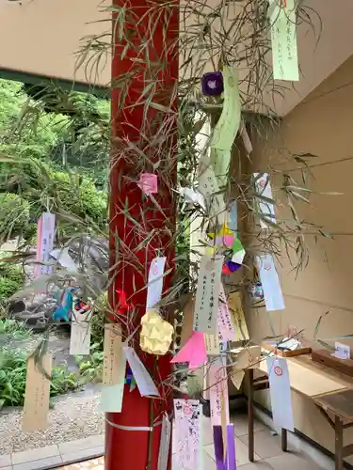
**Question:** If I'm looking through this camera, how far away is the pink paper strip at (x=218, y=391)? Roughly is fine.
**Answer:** 128 centimeters

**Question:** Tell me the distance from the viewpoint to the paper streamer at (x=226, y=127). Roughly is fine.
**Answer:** 116 centimeters

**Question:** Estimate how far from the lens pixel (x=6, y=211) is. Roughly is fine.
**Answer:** 127 centimeters

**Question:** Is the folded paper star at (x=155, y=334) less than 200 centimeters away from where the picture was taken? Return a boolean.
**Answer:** true

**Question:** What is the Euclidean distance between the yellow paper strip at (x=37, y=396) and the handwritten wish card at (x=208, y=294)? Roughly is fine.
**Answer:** 40 centimeters

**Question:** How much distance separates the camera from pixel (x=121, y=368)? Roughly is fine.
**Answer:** 126 centimeters

